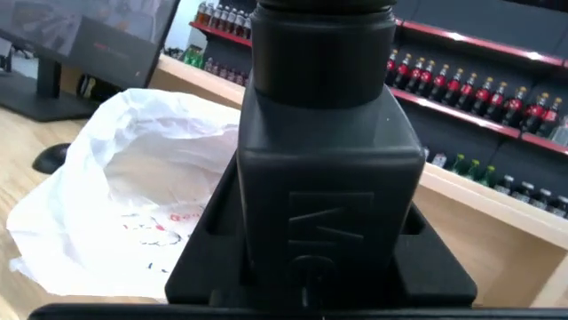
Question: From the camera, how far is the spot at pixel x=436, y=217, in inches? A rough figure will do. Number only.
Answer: 18

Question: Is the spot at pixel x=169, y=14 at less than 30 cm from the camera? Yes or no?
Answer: No.

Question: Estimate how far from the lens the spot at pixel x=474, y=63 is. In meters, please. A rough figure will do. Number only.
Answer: 1.69

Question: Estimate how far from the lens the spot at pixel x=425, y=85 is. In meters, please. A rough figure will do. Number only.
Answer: 1.74

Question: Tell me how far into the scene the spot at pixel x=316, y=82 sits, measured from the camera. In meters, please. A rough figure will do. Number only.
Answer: 0.06

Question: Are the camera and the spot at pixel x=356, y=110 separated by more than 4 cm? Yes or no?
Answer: Yes.

